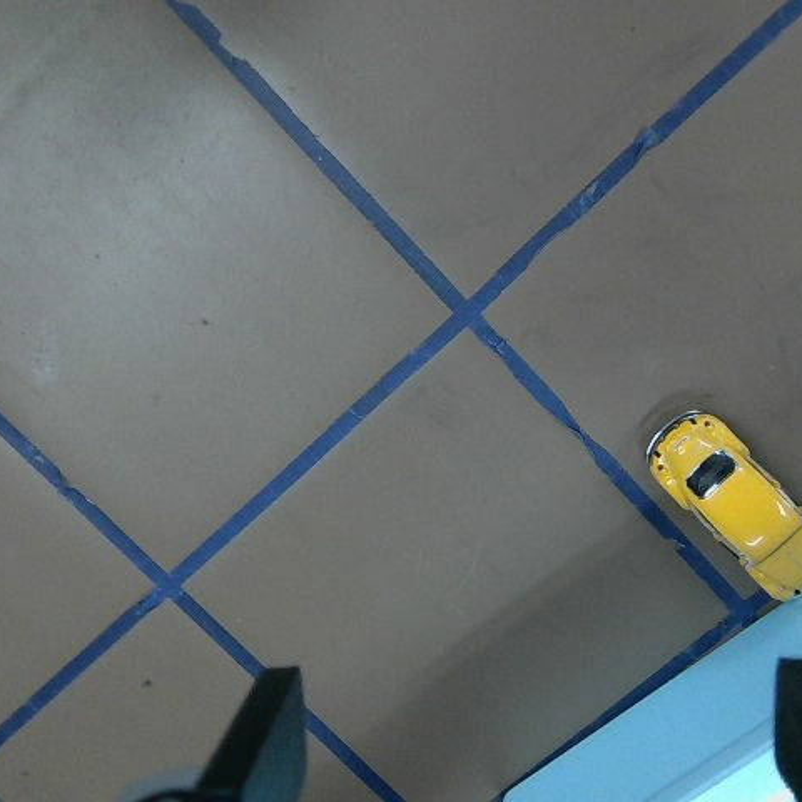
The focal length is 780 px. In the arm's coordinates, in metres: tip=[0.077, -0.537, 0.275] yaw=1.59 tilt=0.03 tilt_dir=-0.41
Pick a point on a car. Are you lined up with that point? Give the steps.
Car: at (700, 463)
Where the gripper would land: (504, 437)
Offset right in the image ≈ 0.102 m
Offset up in the image ≈ -0.010 m
Image right, in the arm's axes = (cos(yaw), sin(yaw)) = (cos(1.59), sin(1.59)) = (-0.019, 1.000)
Image up, in the arm's axes = (-sin(yaw), cos(yaw)) = (-1.000, -0.019)
Move = offset right × image right + offset up × image up = 0.102 × (-0.019, 1.000) + (-0.010) × (-1.000, -0.019) = (0.008, 0.102) m
Target = tip + move = (0.077, -0.537) + (0.008, 0.102) = (0.085, -0.435) m
Length of the move = √(0.008² + 0.102²) = 0.102 m
Lined up (within 0.02 m)? 0.102 ≥ 0.02, so no
